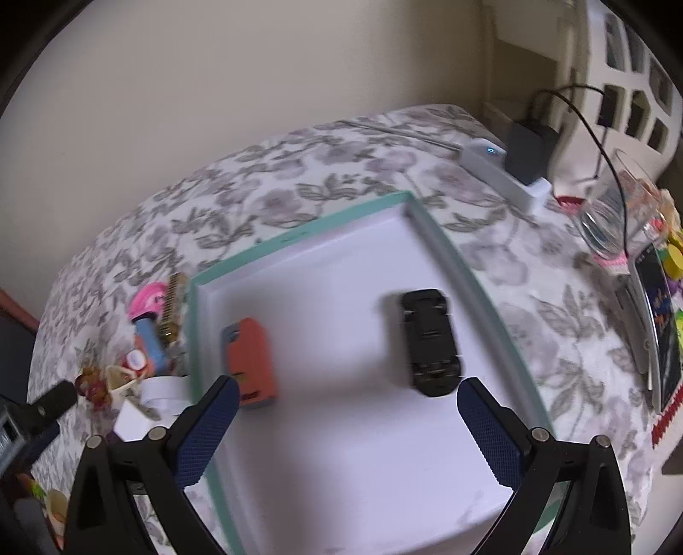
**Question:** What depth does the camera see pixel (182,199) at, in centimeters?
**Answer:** 36.7 cm

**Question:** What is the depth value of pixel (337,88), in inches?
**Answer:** 13.6 in

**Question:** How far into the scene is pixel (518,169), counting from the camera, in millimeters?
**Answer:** 204 mm

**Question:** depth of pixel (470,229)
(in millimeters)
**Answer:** 227 mm

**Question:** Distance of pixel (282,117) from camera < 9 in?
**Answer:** nope

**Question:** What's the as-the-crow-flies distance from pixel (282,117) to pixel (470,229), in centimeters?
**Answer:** 37.7 cm

